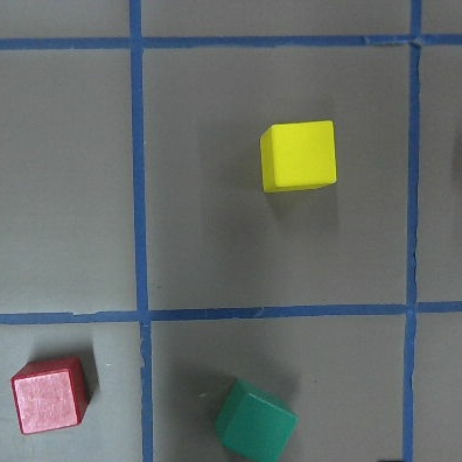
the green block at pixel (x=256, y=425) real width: 60 mm
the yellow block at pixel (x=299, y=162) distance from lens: 425 mm
